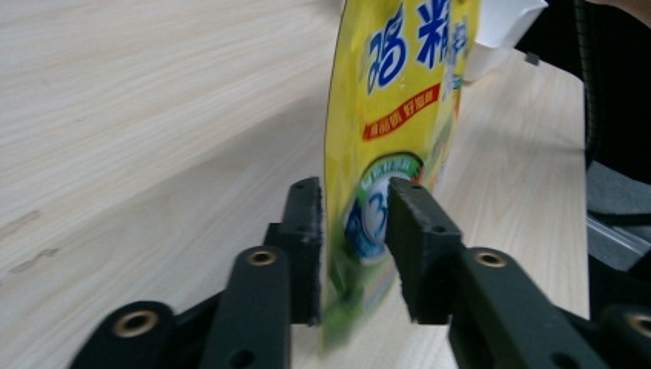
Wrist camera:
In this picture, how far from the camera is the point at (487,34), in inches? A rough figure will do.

19 in

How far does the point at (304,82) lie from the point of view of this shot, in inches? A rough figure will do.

13 in

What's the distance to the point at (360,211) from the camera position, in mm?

115 mm

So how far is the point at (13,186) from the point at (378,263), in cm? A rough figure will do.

20 cm

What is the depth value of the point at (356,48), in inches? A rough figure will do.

3 in

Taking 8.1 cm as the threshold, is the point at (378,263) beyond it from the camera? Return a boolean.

true

